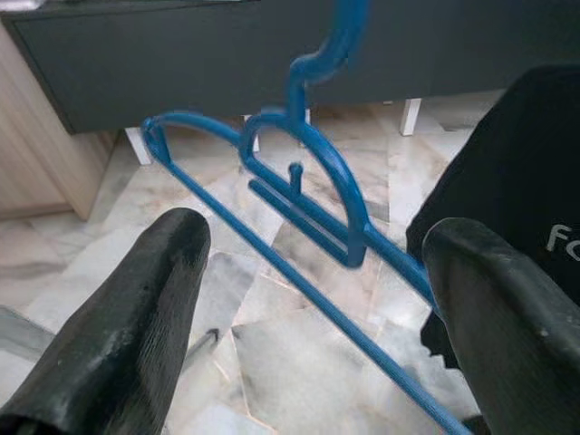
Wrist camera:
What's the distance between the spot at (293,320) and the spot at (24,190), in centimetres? 84.0
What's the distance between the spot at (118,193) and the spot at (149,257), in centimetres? 128.2
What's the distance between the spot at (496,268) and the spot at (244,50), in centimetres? 101.5
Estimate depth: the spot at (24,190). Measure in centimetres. 102.0
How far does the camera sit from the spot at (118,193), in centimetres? 122.5
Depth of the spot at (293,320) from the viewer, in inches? 35.4
